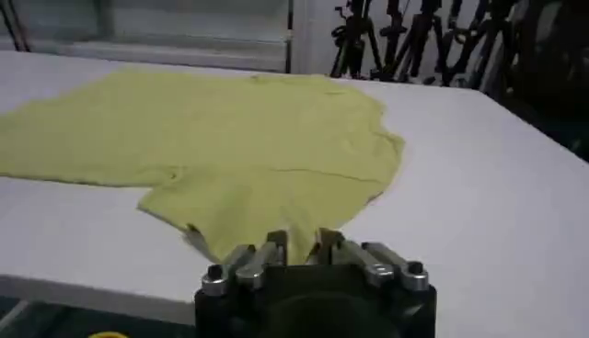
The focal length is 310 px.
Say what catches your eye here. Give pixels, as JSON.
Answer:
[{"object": "T-shirt", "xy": [240, 139]}]

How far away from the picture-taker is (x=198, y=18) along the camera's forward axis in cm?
140.5

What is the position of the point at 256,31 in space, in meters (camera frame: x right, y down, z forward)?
(-0.193, -0.663, 1.404)

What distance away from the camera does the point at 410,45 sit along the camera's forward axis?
3.963ft

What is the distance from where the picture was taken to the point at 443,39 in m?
1.244

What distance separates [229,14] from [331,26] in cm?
48.9

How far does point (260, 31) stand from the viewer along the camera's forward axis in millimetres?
1401

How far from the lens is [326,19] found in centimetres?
148.4

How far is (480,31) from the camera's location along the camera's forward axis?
121.6 centimetres

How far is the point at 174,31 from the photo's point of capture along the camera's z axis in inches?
55.95

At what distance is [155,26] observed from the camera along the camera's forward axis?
1.421 meters

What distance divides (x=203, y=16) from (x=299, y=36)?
45.7 cm

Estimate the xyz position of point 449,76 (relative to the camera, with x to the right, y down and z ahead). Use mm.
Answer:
(651, -422, 1300)
